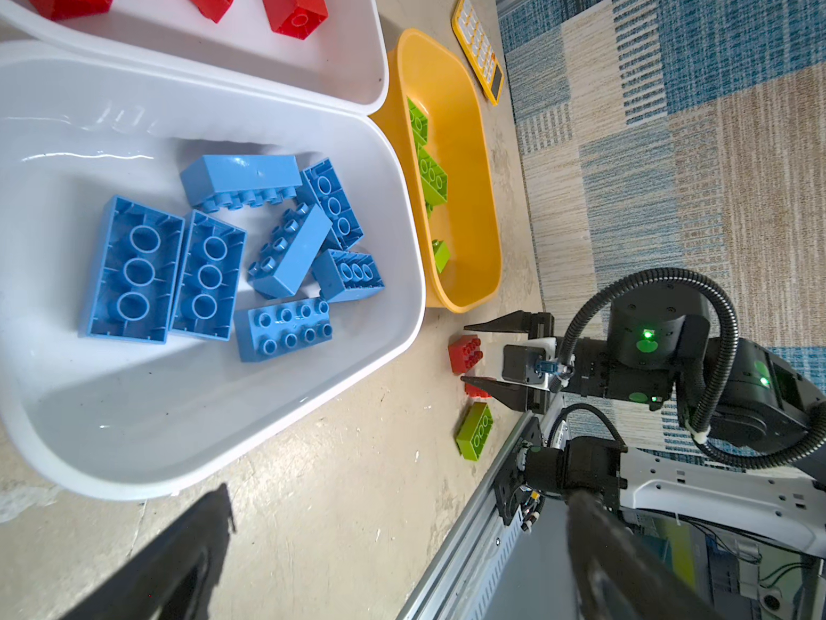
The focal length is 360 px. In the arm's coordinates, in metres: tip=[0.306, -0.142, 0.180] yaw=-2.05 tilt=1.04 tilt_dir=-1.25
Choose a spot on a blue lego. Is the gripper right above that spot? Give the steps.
Blue lego: at (129, 296)
Spot straight below the gripper: (218, 465)
Gap right in the picture ~ -0.031 m
Gap up in the picture ~ 0.073 m
Picture right, in the arm's axes = (cos(yaw), sin(yaw)) = (cos(-2.05), sin(-2.05)) = (-0.461, -0.887)
Picture up, in the arm's axes = (-sin(yaw), cos(yaw)) = (0.887, -0.461)
Move = gap right * picture right + gap up * picture up = -0.031 * (-0.461, -0.887) + 0.073 * (0.887, -0.461) = (0.079, -0.006) m
Target = tip + move = (0.306, -0.142) + (0.079, -0.006) = (0.385, -0.148) m
Length of the move = sqrt(0.079**2 + (-0.006)**2) = 0.079 m
Lined up (within 0.02 m)? 0.079 >= 0.02, so no
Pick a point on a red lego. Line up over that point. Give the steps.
Red lego: at (463, 352)
Spot straight below the gripper: (218, 465)
Gap right in the picture ~ 0.316 m
Gap up in the picture ~ 0.072 m
Picture right, in the arm's axes = (cos(yaw), sin(yaw)) = (cos(-2.05), sin(-2.05)) = (-0.461, -0.887)
Picture up, in the arm's axes = (-sin(yaw), cos(yaw)) = (0.887, -0.461)
Move = gap right * picture right + gap up * picture up = 0.316 * (-0.461, -0.887) + 0.072 * (0.887, -0.461) = (-0.082, -0.313) m
Target = tip + move = (0.306, -0.142) + (-0.082, -0.313) = (0.224, -0.455) m
Length of the move = sqrt((-0.082)**2 + (-0.313)**2) = 0.324 m
Lined up already (within 0.02 m)? 0.324 >= 0.02, so no
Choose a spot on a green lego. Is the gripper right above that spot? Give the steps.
Green lego: at (474, 432)
Spot straight below the gripper: (218, 465)
Gap right in the picture ~ 0.333 m
Gap up in the picture ~ -0.019 m (measured in the arm's xy plane; from this camera angle, the point appears above the landing spot)
Picture right, in the arm's axes = (cos(yaw), sin(yaw)) = (cos(-2.05), sin(-2.05)) = (-0.461, -0.887)
Picture up, in the arm's axes = (-sin(yaw), cos(yaw)) = (0.887, -0.461)
Move = gap right * picture right + gap up * picture up = 0.333 * (-0.461, -0.887) + (-0.019) * (0.887, -0.461) = (-0.170, -0.287) m
Target = tip + move = (0.306, -0.142) + (-0.170, -0.287) = (0.136, -0.429) m
Length of the move = sqrt((-0.170)**2 + (-0.287)**2) = 0.334 m
Lined up (within 0.02 m)? 0.334 >= 0.02, so no
